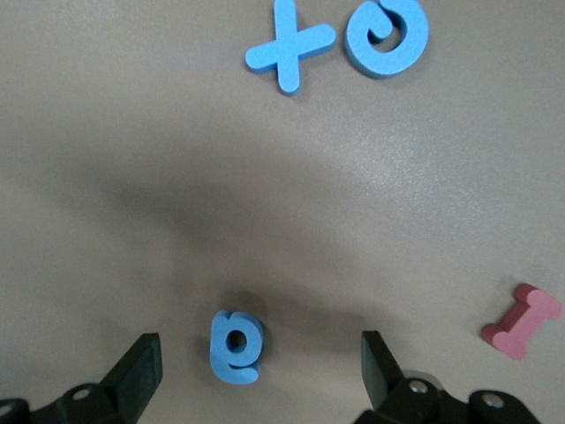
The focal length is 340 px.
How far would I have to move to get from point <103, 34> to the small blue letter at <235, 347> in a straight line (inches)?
I'd say 6.0 in.
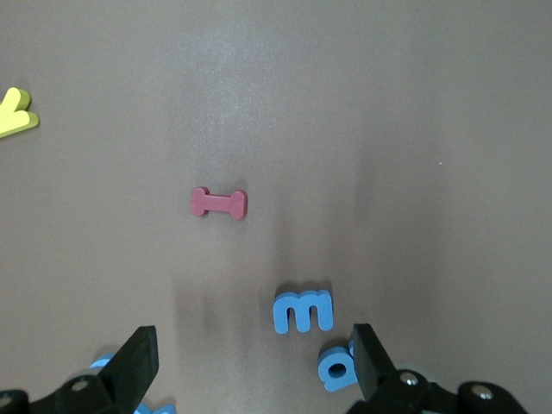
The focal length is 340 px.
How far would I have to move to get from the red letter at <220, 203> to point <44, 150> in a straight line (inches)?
I'd say 4.5 in.
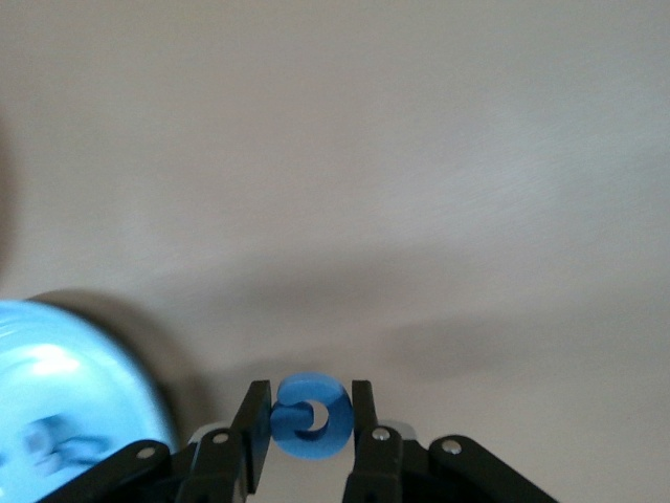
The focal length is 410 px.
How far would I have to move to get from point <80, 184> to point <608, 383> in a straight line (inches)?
I'd say 12.7 in.
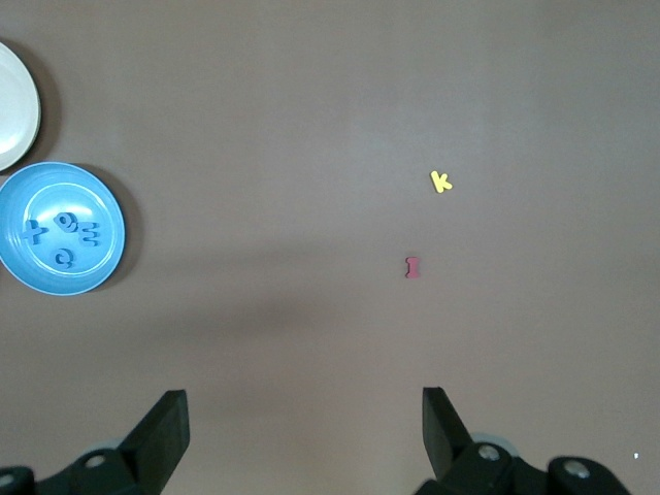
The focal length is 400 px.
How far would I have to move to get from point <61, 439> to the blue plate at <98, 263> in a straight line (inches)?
I'd say 12.3 in.
